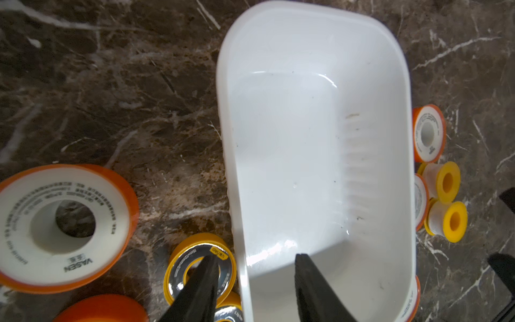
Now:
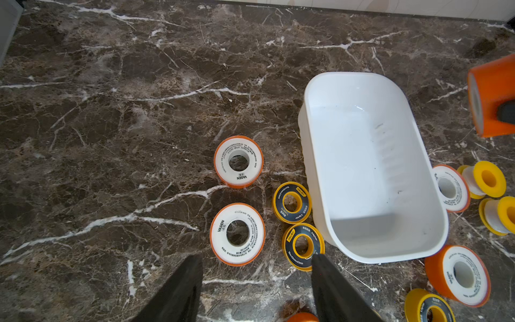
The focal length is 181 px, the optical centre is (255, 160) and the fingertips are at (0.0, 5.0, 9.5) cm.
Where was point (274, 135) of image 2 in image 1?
[168, 136]
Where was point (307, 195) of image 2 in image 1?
[229, 256]
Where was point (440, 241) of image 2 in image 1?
[403, 307]
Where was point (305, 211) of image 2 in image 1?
[225, 282]
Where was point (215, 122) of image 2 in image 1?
out of view
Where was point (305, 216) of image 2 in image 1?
[225, 292]
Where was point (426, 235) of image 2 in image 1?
[383, 291]
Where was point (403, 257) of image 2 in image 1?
out of view
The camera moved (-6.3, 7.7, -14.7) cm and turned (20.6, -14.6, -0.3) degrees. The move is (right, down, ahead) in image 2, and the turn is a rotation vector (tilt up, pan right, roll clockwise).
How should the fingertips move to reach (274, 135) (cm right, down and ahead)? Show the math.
Same point in image 1: (168, 136)
Lens distortion: small
With the camera's turn undone = (168, 136) rotated by (-20.6, 14.6, 0.3) degrees = (219, 201)
Disparity in y = 201 − 135 = 66 px
Pixels from centre = 201 − 160 = 41 px
Depth = (focal length × move down − pixels from centre × move ahead) ÷ disparity = (181 × 7.7 − 41 × (-14.7)) ÷ 66 = (1393.7 − (-602.7)) ÷ 66 = 1996.4 ÷ 66 = 30.2 cm
Right of the camera ≈ 3.1 cm
Down from the camera ≈ -4.0 cm
Offset = (right, down, depth) − fingertips = (3.1, -4.0, 30.2) − (0.0, 5.0, 9.5) = (3.1, -9.0, 20.7) cm
If I closed now, would that point be between the fingertips? no
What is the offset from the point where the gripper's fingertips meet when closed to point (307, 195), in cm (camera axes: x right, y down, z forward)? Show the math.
Same point in image 1: (229, 256)
Lens distortion: small
With the camera's turn undone = (229, 256) rotated by (-20.6, 14.6, 0.3) degrees = (274, 364)
Disparity in y = 364 − 195 = 169 px
Pixels from centre = 364 − 160 = 204 px
Depth = (focal length × move down − pixels from centre × move ahead) ÷ disparity = (181 × 7.7 − 204 × (-14.7)) ÷ 169 = (1393.7 − (-2998.8)) ÷ 169 = 4392.5 ÷ 169 = 26.0 cm
Right of the camera ≈ 7.5 cm
Down from the camera ≈ 4.7 cm
Offset = (right, down, depth) − fingertips = (7.5, 4.7, 26.0) − (0.0, 5.0, 9.5) = (7.5, -0.3, 16.5) cm
If I closed now, would that point be between the fingertips? no
